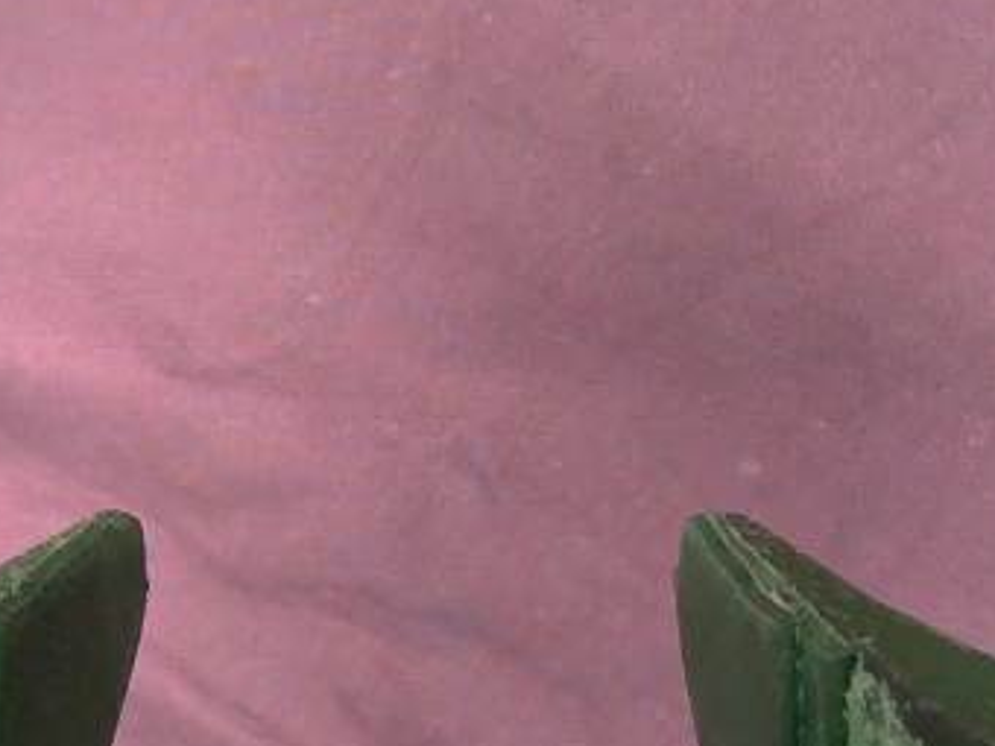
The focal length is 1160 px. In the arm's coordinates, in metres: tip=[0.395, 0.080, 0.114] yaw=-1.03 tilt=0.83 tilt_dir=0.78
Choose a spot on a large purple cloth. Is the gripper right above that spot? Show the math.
Large purple cloth: pixel (419, 144)
Where the gripper would land: (529, 448)
Error right in the image ≈ -0.023 m
Error up in the image ≈ 0.063 m
Image right, in the arm's axes = (cos(yaw), sin(yaw)) = (cos(-1.03), sin(-1.03)) = (0.515, -0.857)
Image up, in the arm's axes = (-sin(yaw), cos(yaw)) = (0.857, 0.515)
Move = error right × image right + error up × image up = -0.023 × (0.515, -0.857) + 0.063 × (0.857, 0.515) = (0.042, 0.052) m
Goal = tip + move = (0.395, 0.080) + (0.042, 0.052) = (0.437, 0.132) m
Distance to move = √(0.042² + 0.052²) = 0.067 m
Lined up (within 0.02 m)? 0.067 ≥ 0.02, so no
